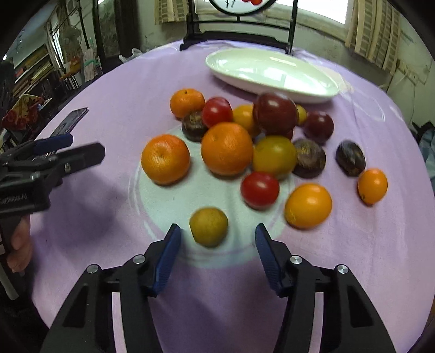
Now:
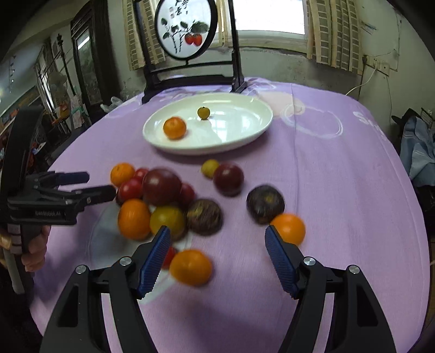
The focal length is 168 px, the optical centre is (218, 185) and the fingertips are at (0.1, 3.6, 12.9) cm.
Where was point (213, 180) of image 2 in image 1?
[305, 125]
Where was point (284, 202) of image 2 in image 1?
[365, 160]
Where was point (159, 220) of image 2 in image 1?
[273, 151]
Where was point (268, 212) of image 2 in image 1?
[359, 164]
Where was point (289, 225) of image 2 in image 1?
[379, 178]
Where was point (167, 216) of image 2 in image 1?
[284, 148]
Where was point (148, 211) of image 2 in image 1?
[251, 140]
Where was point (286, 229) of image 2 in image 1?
[377, 181]
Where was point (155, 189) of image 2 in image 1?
[276, 111]
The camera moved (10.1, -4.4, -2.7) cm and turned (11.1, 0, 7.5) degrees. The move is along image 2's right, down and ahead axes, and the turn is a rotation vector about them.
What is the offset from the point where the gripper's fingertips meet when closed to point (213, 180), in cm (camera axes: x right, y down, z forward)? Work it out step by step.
Match in image 1: (305, 125)
Lens distortion: too large to triangulate
Depth ≈ 20.9 cm
Right of the camera = (x - centre x) * depth / focal length = (213 - 218) * 20.9 / 168 = -0.6 cm
Down from the camera = (y - centre y) * depth / focal length = (180 - 185) * 20.9 / 168 = -0.6 cm
From the fingertips = (right, down, depth) - fingertips = (-0.6, -0.6, 20.9) - (0.1, 3.6, 12.9) = (-0.7, -4.2, 8.0) cm
Would closing now pinch that exact spot? no
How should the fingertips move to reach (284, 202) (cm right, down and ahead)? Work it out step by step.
Match in image 1: (365, 160)
Lens distortion: too large to triangulate
Depth ≈ 17.6 cm
Right of the camera ≈ 7.3 cm
Down from the camera ≈ 1.9 cm
From the fingertips = (right, down, depth) - fingertips = (7.3, 1.9, 17.6) - (0.1, 3.6, 12.9) = (7.2, -1.7, 4.7) cm
Would closing now pinch that exact spot? no
